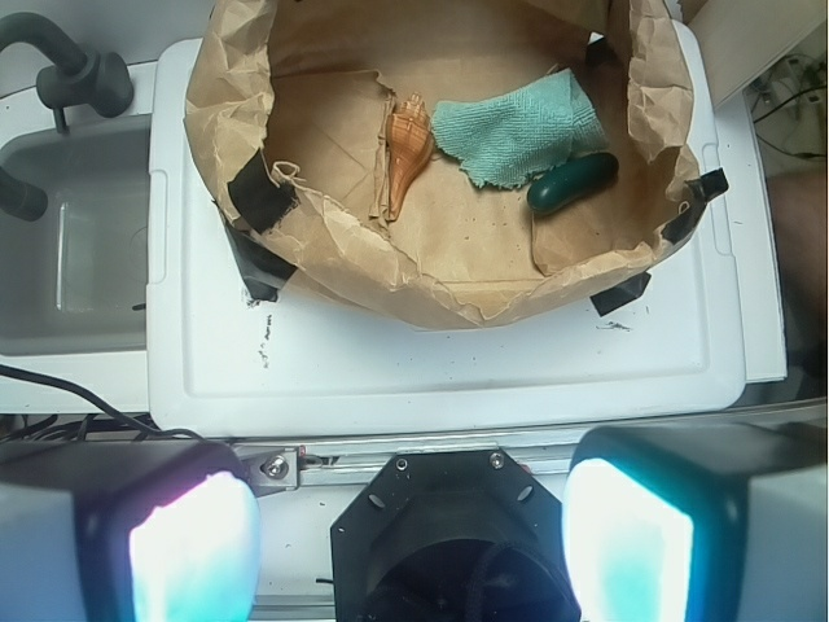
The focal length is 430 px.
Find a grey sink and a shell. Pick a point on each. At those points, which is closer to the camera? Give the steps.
Grey sink: at (66, 248), depth ~ 38.5 cm
Shell: at (407, 147), depth ~ 27.9 cm
Comparison: 27.9 < 38.5
Closer: shell
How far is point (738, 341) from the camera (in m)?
0.282
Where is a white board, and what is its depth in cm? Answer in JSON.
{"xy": [454, 363], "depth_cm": 28.7}
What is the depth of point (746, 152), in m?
0.294
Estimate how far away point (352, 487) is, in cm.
29.4
